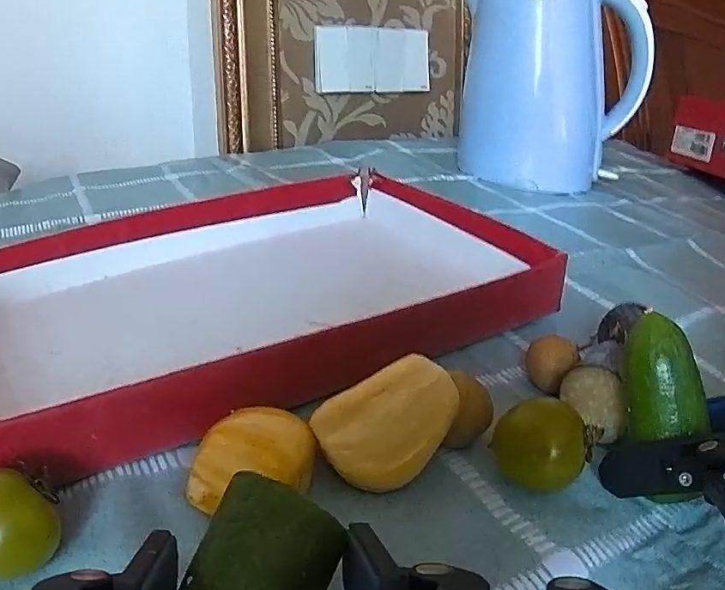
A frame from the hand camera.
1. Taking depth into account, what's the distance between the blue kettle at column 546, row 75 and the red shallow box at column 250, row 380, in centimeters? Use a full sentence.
Measured point to point, the blue kettle at column 546, row 75 and the red shallow box at column 250, row 380 are 50.0 centimeters apart.
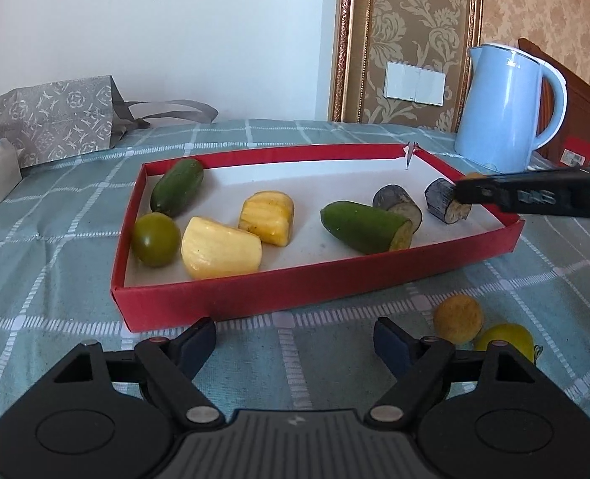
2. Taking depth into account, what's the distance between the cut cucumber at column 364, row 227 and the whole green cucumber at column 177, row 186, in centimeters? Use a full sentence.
Measured point to point, the cut cucumber at column 364, row 227 and the whole green cucumber at column 177, row 186 are 15.6 centimeters apart.
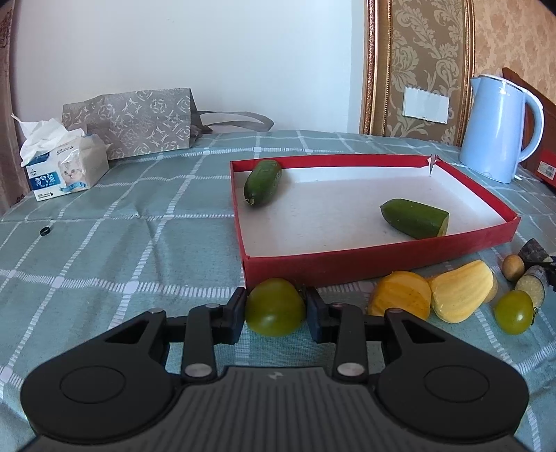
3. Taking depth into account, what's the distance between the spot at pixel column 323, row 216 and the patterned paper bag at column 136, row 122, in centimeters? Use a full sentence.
Measured point to point, the spot at pixel column 323, row 216 and the patterned paper bag at column 136, row 122 are 39.3 centimeters apart.
